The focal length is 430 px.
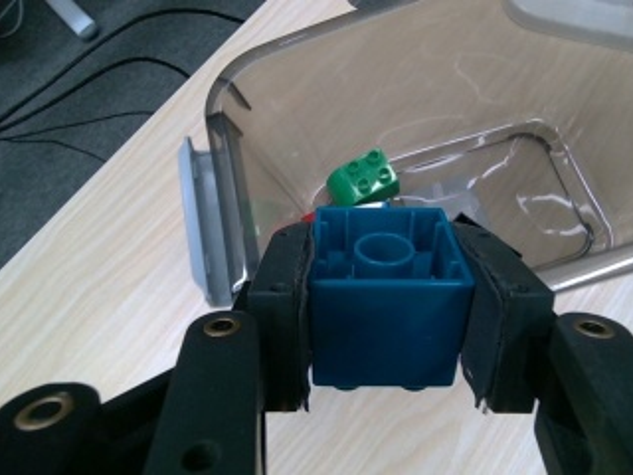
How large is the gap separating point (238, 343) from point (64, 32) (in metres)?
1.796

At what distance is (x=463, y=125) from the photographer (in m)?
0.317

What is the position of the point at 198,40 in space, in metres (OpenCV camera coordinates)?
(-0.358, -0.604, 1.337)

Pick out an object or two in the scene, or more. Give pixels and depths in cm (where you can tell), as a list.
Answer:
- green brick [366,177]: 30.4 cm
- blue building block [386,297]: 8.5 cm
- clear plastic bin [222,169]

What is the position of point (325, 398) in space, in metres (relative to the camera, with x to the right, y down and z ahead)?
(0.006, 0.107, 0.286)

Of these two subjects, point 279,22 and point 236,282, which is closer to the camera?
point 236,282

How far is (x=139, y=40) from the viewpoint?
1395 mm

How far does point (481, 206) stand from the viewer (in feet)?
0.988

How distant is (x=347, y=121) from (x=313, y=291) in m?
0.223

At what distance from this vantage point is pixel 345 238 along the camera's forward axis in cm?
10.5

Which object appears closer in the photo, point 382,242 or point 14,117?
point 382,242

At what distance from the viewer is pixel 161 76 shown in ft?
4.332

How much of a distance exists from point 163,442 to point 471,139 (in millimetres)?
315

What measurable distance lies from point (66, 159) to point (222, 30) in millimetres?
601

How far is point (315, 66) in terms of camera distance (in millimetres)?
242

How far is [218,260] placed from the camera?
0.658ft

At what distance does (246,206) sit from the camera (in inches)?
8.48

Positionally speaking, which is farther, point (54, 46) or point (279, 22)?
point (54, 46)
